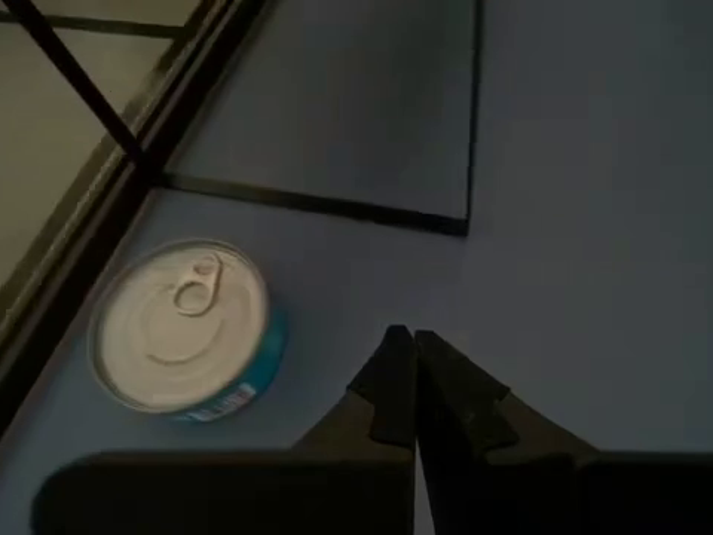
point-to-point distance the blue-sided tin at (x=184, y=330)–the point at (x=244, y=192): 10.5 cm.
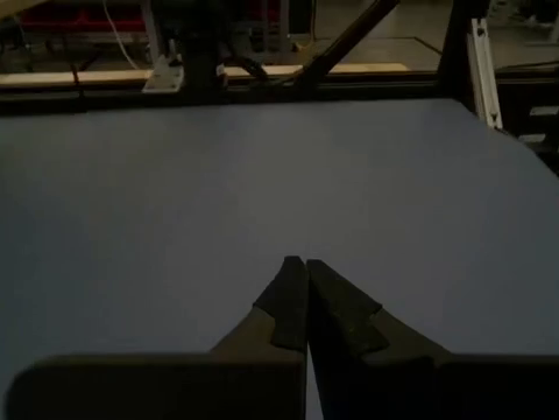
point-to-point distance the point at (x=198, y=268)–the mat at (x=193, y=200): 8.9 cm.
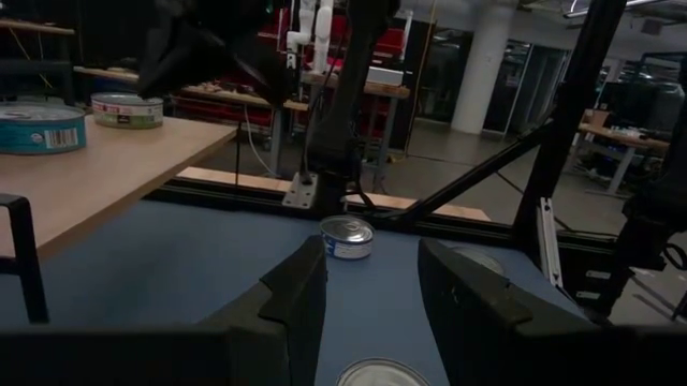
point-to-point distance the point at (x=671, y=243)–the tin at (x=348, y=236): 62.9 cm.
